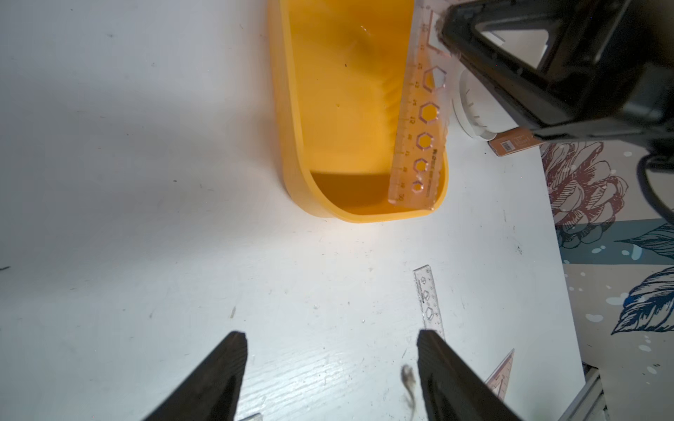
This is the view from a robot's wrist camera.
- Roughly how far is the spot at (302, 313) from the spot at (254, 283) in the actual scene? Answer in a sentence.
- A straight line from the spot at (302, 313) to the spot at (254, 283) would be 5.0 cm long.
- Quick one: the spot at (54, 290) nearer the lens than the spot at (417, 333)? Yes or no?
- yes
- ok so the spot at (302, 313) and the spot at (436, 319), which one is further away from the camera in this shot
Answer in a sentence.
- Of the two, the spot at (302, 313) and the spot at (436, 319), the farther is the spot at (436, 319).
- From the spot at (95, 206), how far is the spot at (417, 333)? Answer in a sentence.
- The straight-line distance between the spot at (95, 206) and the spot at (417, 333) is 31.0 cm.
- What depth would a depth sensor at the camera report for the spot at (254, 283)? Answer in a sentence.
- Looking through the camera, the spot at (254, 283) is about 19.2 cm away.
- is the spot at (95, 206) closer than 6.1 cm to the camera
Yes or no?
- no
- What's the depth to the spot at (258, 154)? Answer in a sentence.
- Along the camera's viewing axis, the spot at (258, 154) is 20.9 cm out.
